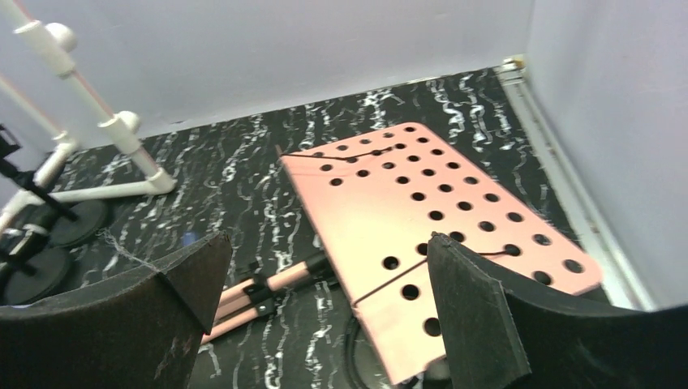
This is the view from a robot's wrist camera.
Tell me the distance from the viewpoint to the spot at pixel 32,295.
1: 29.1 centimetres 2: 57.2 centimetres 3: 14.8 centimetres 4: 112.4 centimetres
2
Tell me how far into the scene the spot at pixel 279,147 sits, measured from the camera.
1: 17.7 centimetres 2: 68.9 centimetres 3: 9.0 centimetres 4: 35.0 centimetres
2
Would you say the spot at pixel 15,245 or the spot at pixel 462,238 is farther from the camera?
1: the spot at pixel 462,238 2: the spot at pixel 15,245
2
Depth to the spot at pixel 84,57, please.
1: 51.0 centimetres 2: 72.5 centimetres
2
From the camera's point of view, is the spot at pixel 363,54 more than 50 centimetres away?
1: Yes 2: No
1
Is the camera more than 35 centimetres away from the spot at pixel 113,207?
1: No 2: Yes
2
how far between the spot at pixel 279,147 and the spot at pixel 84,57
1: 25.2 centimetres 2: 46.0 centimetres 3: 13.8 centimetres
2
